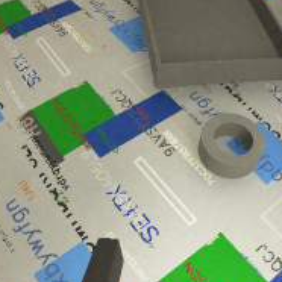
Prompt: Distance of the spot at <50, 8> from the lens? I need it in cm.
Response: Approximately 40.7 centimeters.

Prompt: Range to the tray @ <209, 26>? I need it in cm.
Response: Approximately 38.7 centimeters.

Prompt: Estimate how far the spot at <266, 56> lies from the tray @ <209, 26> in the physical scene. I need it in cm.
Response: Approximately 7.2 centimeters.

Prompt: Compute the depth of the spot at <266, 56> in camera coordinates. I need it in cm.
Response: Approximately 36.1 centimeters.

Prompt: Relative to the spot at <246, 87>, how far back does the spot at <247, 20> sit? I need it in cm.
Response: Approximately 5.8 centimeters.

Prompt: What distance is the spot at <182, 36> from the camera at? I need it in cm.
Response: Approximately 37.4 centimeters.

